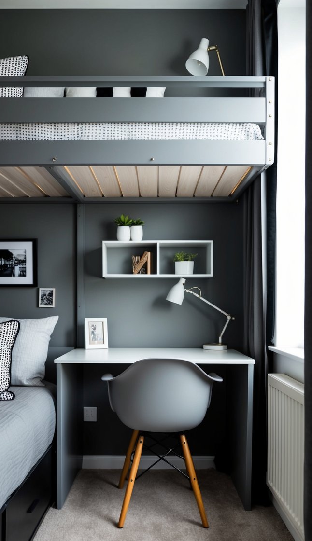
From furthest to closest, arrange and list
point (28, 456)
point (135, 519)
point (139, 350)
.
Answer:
point (139, 350)
point (135, 519)
point (28, 456)

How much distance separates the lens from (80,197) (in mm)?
2509

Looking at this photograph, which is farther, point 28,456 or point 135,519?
point 135,519

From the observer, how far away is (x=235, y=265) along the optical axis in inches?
104

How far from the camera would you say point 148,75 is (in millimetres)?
2658

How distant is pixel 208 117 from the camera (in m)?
1.91

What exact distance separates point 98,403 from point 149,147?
5.37ft

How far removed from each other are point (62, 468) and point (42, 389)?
16.1 inches

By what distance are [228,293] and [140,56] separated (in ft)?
5.39

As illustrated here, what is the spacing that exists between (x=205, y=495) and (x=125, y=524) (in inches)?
20.1

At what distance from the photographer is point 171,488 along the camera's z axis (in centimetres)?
228

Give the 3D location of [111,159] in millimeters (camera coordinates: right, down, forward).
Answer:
(-210, -518, 1908)

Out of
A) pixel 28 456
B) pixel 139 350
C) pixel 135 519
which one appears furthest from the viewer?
pixel 139 350

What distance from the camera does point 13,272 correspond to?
2629 mm

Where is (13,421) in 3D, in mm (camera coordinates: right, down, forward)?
(-575, 609, 1610)

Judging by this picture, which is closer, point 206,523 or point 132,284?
point 206,523

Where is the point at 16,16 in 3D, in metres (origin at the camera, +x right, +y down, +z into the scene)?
(-0.91, -1.66, 2.68)

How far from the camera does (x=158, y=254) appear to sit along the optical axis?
2472mm

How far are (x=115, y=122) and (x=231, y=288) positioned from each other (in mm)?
1274

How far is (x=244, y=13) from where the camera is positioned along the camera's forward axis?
2.66 m

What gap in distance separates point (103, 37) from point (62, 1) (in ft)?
1.05

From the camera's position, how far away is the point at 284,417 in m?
1.79

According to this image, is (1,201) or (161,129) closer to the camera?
(161,129)
